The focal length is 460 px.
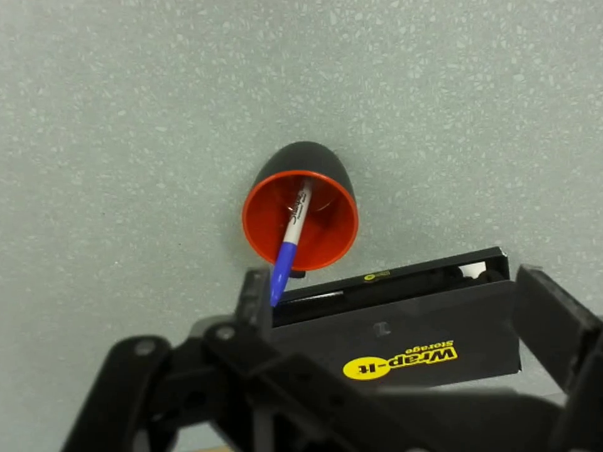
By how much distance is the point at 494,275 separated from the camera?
41.9 centimetres

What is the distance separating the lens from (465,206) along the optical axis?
0.432 metres

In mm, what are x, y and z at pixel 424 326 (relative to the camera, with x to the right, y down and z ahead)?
(115, 94, 433)

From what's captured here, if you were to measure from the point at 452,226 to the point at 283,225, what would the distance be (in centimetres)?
16.4

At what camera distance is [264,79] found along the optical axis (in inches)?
15.13

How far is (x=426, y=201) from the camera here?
0.432 m

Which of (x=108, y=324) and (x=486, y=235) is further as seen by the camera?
(x=108, y=324)

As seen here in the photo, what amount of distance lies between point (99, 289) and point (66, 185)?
0.428 ft

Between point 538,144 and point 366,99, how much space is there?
0.153 metres

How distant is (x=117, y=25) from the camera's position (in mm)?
369

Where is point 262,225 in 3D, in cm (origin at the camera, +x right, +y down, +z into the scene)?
(-3.3, -0.1, 38.5)

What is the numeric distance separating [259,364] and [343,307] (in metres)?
0.361

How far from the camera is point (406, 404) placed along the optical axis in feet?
0.305

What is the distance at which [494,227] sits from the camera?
0.441 meters

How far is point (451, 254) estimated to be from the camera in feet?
1.510

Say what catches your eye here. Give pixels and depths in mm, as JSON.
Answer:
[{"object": "pen", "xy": [291, 241], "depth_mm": 368}]

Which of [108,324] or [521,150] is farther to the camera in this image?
[108,324]

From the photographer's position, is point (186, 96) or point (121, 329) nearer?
point (186, 96)
